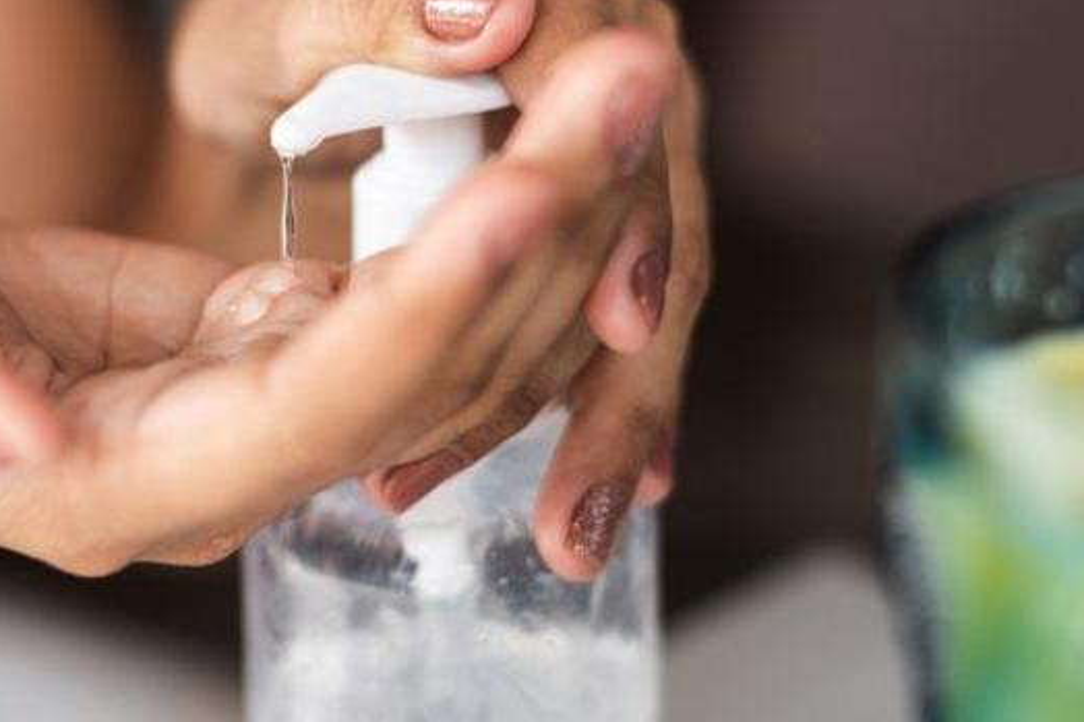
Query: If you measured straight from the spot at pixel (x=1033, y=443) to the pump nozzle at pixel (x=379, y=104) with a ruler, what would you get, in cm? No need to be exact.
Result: 13 cm
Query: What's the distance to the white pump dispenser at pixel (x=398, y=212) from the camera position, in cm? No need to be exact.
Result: 50 cm
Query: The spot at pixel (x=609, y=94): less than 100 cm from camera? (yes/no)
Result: yes
